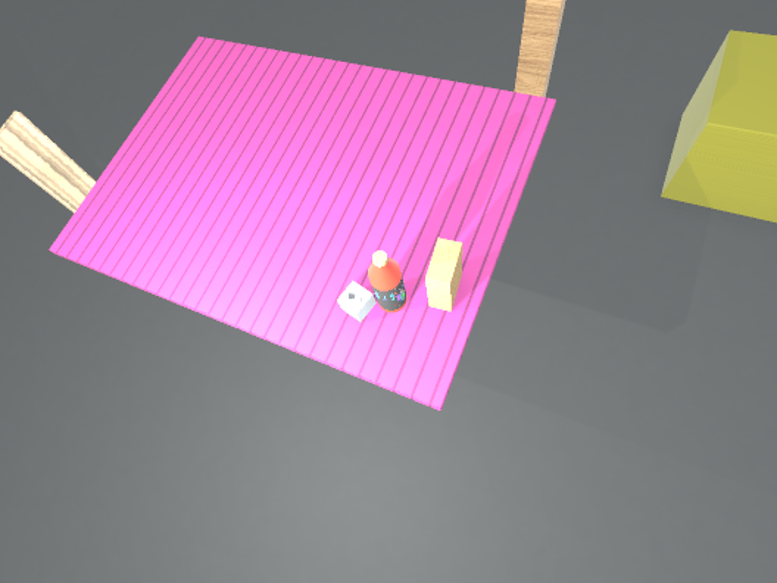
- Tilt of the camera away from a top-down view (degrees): 24°
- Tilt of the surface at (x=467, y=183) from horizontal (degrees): 0°
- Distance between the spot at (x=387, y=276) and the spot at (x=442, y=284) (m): 0.11 meters
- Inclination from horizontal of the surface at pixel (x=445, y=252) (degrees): 0°
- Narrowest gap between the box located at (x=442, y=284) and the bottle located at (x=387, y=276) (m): 0.05 meters
